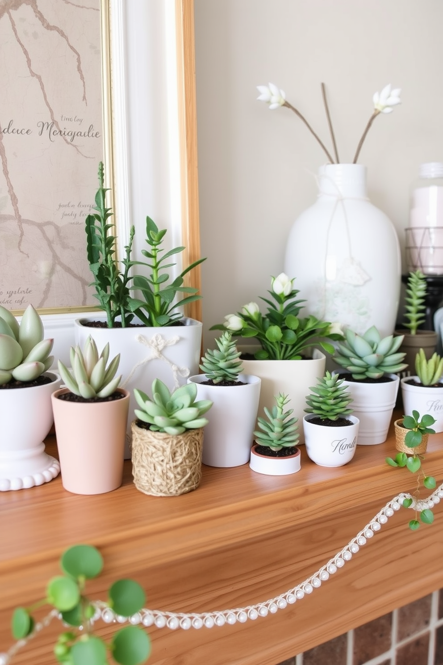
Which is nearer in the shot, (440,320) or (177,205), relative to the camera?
(177,205)

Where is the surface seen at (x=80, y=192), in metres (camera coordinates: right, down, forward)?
(-0.17, -0.16, 0.63)

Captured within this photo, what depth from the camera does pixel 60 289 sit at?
2.09 ft

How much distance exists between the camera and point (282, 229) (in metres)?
0.83

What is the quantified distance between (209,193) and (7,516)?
0.49 m

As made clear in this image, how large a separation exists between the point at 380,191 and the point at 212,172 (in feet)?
1.11

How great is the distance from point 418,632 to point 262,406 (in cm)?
57

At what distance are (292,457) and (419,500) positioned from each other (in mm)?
213

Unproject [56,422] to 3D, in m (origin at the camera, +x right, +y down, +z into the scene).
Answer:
(-0.15, 0.08, 0.49)

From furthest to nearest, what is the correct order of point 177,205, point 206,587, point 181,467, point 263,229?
point 263,229
point 177,205
point 206,587
point 181,467

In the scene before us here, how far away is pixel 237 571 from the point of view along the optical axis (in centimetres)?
59

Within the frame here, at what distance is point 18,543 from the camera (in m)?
0.40

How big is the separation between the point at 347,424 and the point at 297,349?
0.42ft

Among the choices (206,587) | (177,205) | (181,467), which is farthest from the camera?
(177,205)

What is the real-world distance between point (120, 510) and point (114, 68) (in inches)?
19.5

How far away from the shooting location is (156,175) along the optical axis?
0.67 meters

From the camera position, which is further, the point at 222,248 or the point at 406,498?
the point at 222,248

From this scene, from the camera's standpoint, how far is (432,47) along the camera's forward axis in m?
0.95

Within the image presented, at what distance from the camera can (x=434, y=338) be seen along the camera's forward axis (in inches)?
31.7

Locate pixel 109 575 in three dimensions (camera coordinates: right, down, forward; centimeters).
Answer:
(-9, 19, 42)

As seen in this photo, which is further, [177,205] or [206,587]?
[177,205]

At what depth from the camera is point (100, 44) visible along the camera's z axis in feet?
2.06

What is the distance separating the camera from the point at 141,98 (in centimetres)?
65
